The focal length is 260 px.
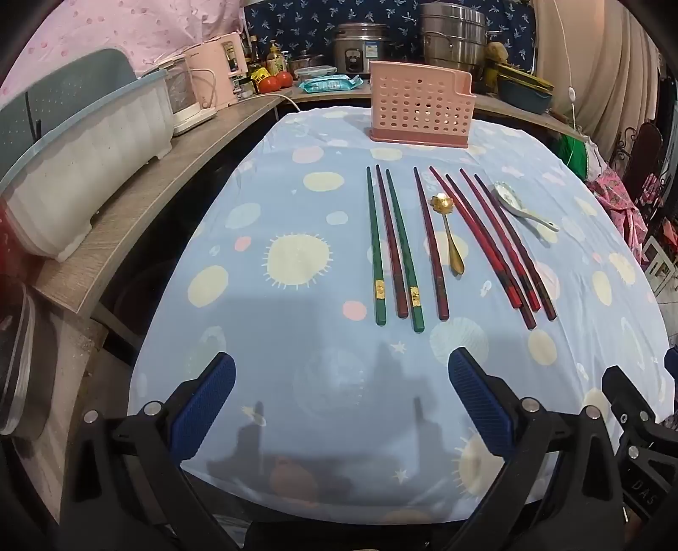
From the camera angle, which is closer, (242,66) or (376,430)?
(376,430)

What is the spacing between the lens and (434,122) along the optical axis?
1.228 feet

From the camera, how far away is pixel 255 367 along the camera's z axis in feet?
0.59

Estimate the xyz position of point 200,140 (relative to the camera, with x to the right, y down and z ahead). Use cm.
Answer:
(-28.2, -27.3, 42.2)

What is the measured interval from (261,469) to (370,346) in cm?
12.1

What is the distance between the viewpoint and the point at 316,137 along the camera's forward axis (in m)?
0.43

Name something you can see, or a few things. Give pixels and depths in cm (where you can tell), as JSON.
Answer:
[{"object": "wooden counter", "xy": [140, 199], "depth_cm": 28.7}, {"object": "white ceramic spoon", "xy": [519, 206], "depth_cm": 28.3}, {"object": "gold spoon", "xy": [448, 231], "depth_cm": 26.0}, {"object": "pink perforated utensil holder", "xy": [420, 106], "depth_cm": 35.4}, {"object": "white dish rack", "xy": [85, 170]}]

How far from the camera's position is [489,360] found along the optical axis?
170 millimetres

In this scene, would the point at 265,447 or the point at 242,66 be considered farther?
the point at 242,66

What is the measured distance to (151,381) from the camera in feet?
0.57

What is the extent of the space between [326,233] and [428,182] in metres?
0.17

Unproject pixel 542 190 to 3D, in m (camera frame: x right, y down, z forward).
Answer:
(0.327, -0.137, 0.310)

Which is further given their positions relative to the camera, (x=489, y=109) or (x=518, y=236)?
(x=489, y=109)

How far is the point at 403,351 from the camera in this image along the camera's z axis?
0.18m

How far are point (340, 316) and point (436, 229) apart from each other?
0.467 ft

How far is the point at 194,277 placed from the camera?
0.24 meters

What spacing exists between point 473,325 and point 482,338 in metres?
0.01

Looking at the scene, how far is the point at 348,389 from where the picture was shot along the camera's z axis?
16.8 centimetres
